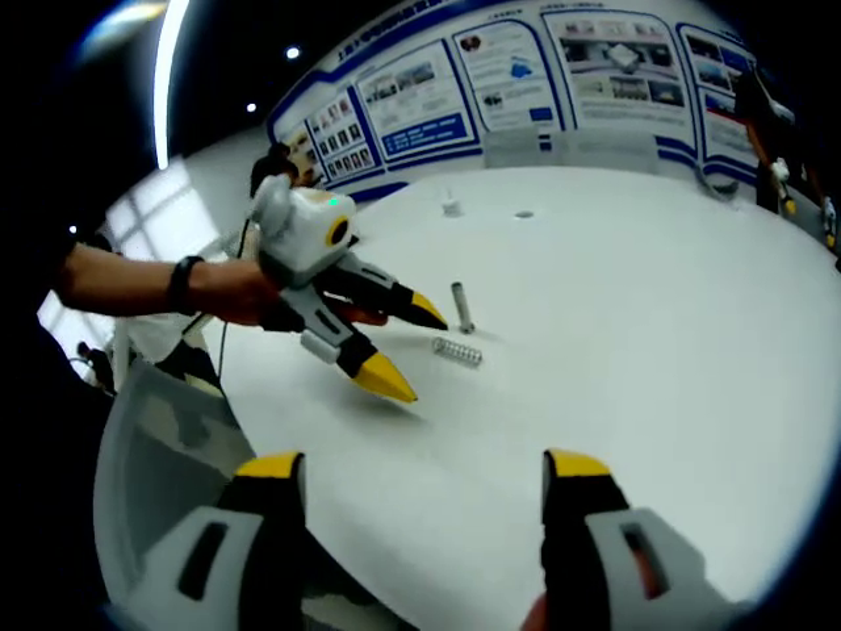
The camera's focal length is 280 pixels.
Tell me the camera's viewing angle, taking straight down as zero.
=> 55°.
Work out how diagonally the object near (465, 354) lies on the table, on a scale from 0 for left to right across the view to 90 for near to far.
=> 37°.
